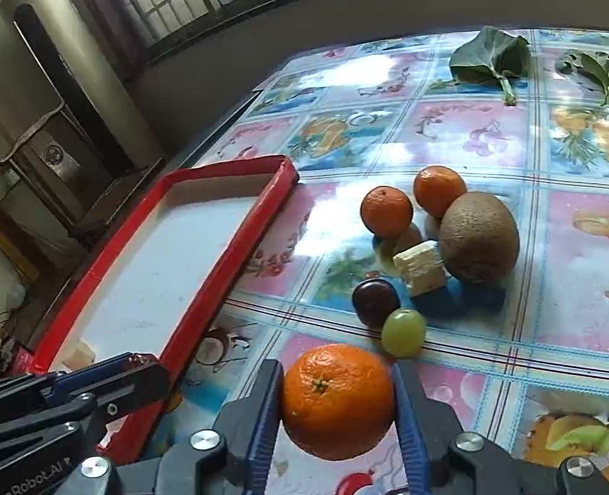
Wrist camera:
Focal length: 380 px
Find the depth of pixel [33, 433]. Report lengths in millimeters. Pixel [33, 433] appears at a camera distance of 95 millimeters.
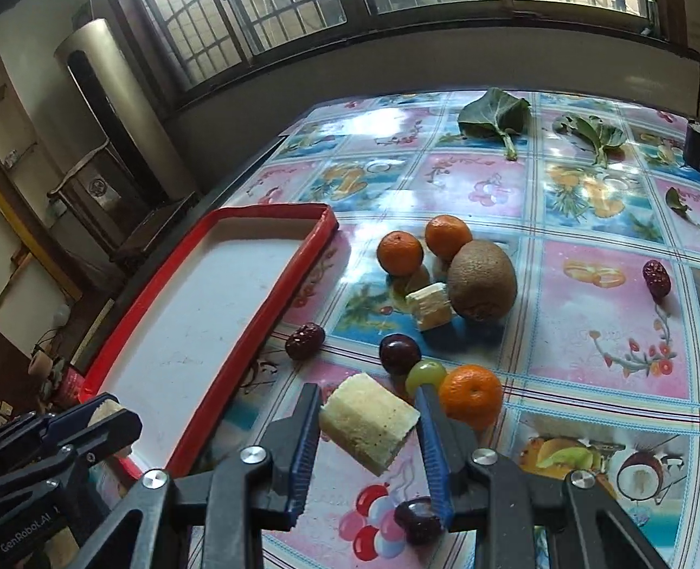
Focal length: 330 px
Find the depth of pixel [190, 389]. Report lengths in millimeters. Pixel [190, 389] appears at a camera distance of 252 millimeters.
